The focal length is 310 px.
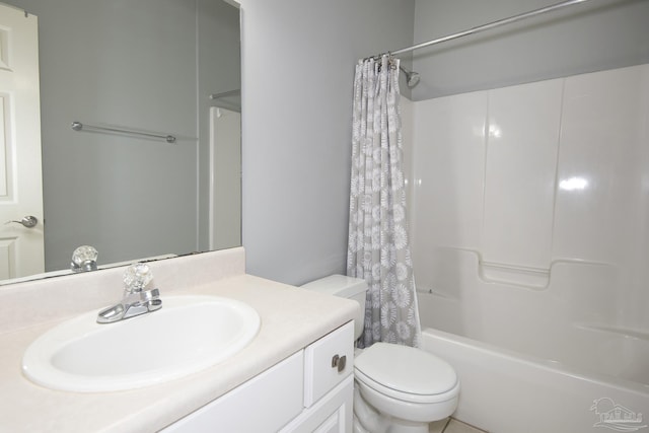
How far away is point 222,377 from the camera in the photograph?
0.57 metres

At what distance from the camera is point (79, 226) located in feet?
2.88

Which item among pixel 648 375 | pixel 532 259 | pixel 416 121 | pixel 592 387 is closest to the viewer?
pixel 592 387

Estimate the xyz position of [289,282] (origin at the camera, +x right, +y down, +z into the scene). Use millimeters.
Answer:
(-171, 322, 1530)

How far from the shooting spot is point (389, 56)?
68.7 inches

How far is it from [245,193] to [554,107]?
1965mm

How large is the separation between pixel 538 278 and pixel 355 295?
1303 mm

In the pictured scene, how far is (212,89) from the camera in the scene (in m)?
1.19

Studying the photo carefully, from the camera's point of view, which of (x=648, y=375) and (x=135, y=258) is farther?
(x=648, y=375)

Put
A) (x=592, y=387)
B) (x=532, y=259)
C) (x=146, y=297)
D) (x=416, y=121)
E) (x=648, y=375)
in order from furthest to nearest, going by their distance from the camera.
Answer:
(x=416, y=121)
(x=532, y=259)
(x=648, y=375)
(x=592, y=387)
(x=146, y=297)

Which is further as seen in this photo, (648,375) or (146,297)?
(648,375)

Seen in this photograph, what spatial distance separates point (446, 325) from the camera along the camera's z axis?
2.28 meters

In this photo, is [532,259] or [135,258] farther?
[532,259]

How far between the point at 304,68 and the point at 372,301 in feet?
4.25

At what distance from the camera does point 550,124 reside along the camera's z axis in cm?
197

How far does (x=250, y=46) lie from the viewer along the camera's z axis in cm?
127

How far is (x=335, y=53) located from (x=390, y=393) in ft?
5.42

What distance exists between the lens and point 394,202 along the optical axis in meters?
1.67

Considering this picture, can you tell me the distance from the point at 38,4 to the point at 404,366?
1641 millimetres

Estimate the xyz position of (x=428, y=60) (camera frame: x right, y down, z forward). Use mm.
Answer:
(825, -1240, 2486)

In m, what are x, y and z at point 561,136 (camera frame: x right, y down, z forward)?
(1.47, -0.50, 1.94)

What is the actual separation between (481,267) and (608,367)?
82 centimetres

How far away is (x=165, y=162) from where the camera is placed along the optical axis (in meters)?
1.08
